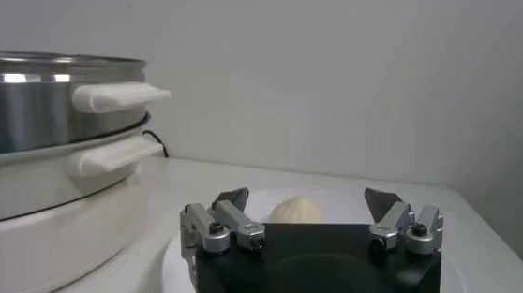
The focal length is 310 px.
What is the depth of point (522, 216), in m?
0.591
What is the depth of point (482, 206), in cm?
59.9
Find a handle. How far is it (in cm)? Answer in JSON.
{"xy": [100, 98], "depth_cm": 26.3}
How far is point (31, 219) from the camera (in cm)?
25.7
